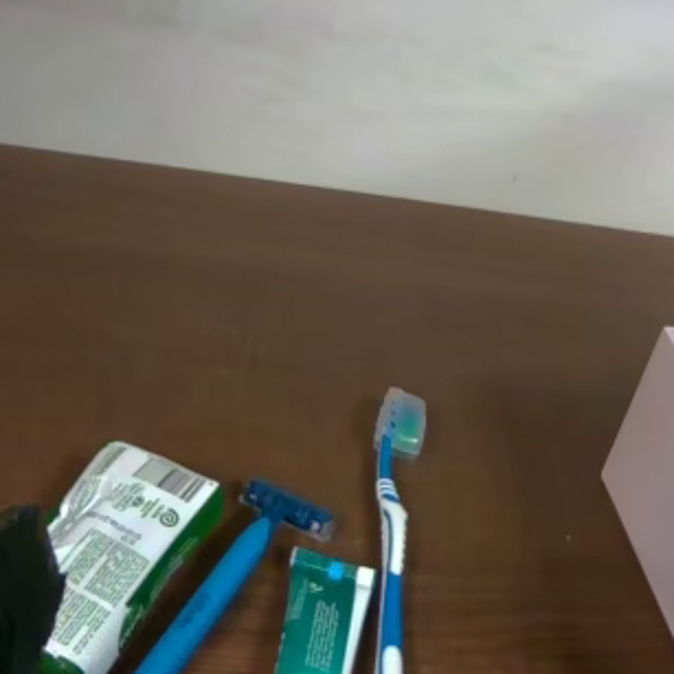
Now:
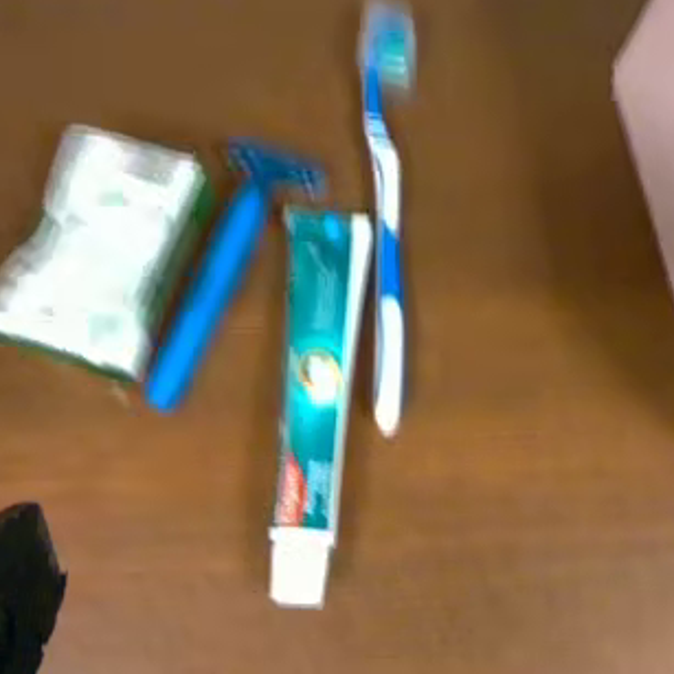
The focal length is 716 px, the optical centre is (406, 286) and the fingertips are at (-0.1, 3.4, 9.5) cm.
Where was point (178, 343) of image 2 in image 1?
[156, 660]
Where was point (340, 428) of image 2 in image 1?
out of view
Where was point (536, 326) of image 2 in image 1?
out of view
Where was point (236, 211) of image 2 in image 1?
[242, 543]
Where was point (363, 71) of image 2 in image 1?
[379, 442]
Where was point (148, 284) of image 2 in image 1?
[140, 584]
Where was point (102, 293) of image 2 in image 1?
[93, 585]
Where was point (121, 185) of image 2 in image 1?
[144, 492]
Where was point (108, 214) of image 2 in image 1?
[124, 512]
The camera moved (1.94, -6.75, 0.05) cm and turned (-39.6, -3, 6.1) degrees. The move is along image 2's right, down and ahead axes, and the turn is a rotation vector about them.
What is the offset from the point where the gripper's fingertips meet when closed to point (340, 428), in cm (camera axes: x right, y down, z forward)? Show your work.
Same point in image 1: out of view, so can't triangulate
Depth by eye ~ 25.2 cm
Right of the camera = (x - centre x) * depth / focal length = (340 - 406) * 25.2 / 716 = -2.3 cm
Down from the camera = (y - centre y) * depth / focal length = (428 - 286) * 25.2 / 716 = 5.0 cm
From the fingertips = (right, down, depth) - fingertips = (-2.3, 5.0, 25.2) - (-0.1, 3.4, 9.5) = (-2.2, 1.6, 15.7) cm
Between the fingers? no
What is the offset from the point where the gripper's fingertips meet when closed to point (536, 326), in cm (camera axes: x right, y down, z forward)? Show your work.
Same point in image 1: out of view, so can't triangulate
Depth by eye ~ 28.8 cm
Right of the camera = (x - centre x) * depth / focal length = (536 - 406) * 28.8 / 716 = 5.2 cm
Down from the camera = (y - centre y) * depth / focal length = (326 - 286) * 28.8 / 716 = 1.6 cm
From the fingertips = (right, down, depth) - fingertips = (5.2, 1.6, 28.8) - (-0.1, 3.4, 9.5) = (5.3, -1.8, 19.3) cm
Between the fingers? no
